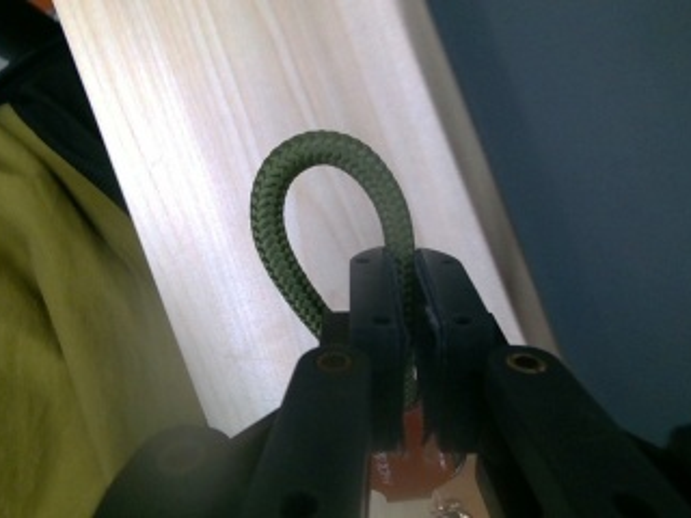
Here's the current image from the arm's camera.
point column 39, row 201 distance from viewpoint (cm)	26.0
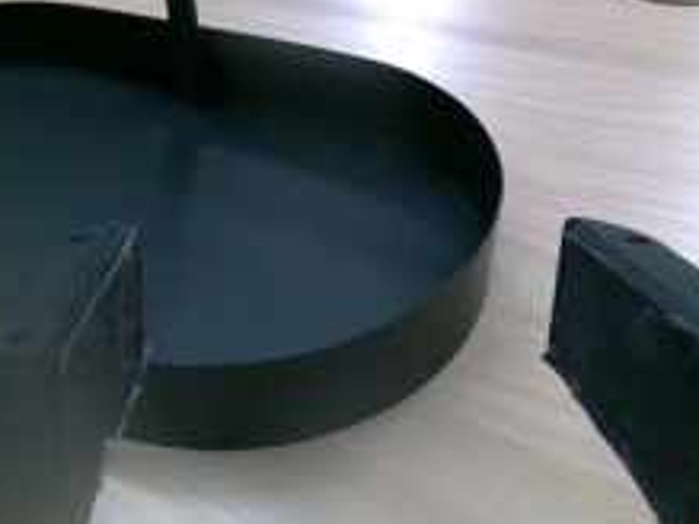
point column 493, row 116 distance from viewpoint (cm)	28.7
